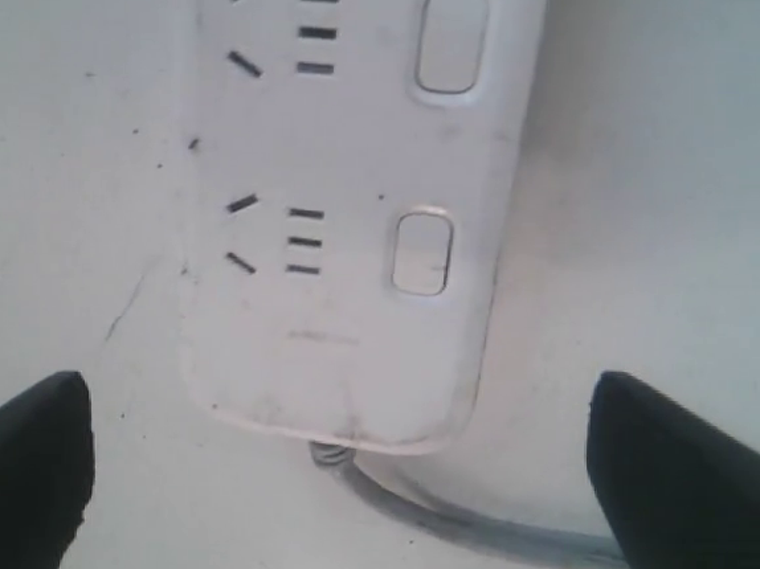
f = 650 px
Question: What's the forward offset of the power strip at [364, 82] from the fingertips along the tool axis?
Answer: 0.027 m.

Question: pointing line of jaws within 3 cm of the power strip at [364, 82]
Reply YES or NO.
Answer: NO.

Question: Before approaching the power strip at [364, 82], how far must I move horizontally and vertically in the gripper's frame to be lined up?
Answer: 0.004 m right, 0.057 m up.

